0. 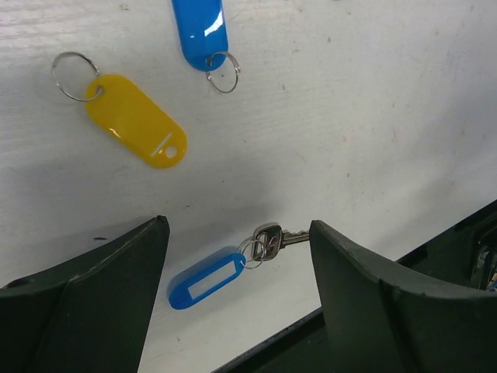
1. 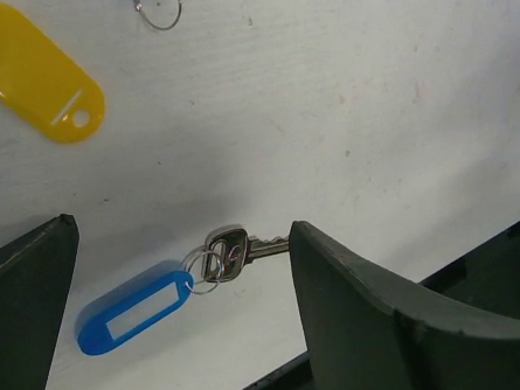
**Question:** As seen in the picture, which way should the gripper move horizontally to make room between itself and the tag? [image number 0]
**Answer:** right

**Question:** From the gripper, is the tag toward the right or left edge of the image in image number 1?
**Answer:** left

